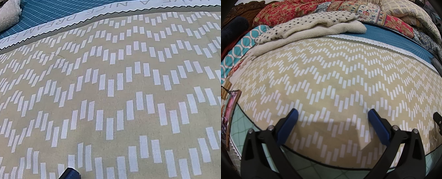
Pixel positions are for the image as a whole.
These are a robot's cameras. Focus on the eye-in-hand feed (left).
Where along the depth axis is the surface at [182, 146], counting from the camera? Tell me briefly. The distance between the lens and the surface at [182, 146] is 0.104 m.
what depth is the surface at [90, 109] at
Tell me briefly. The depth of the surface at [90, 109] is 0.141 m.
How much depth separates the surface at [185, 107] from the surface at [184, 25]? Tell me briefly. Measured from the camera, the surface at [184, 25] sits behind the surface at [185, 107] by 0.078 m.
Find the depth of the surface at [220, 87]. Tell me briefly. The distance from the camera to the surface at [220, 87] is 0.125 m.
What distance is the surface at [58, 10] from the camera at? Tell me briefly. In camera coordinates, the surface at [58, 10] has a depth of 0.338 m.
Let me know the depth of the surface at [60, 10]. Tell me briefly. The camera is separated from the surface at [60, 10] by 0.336 m.
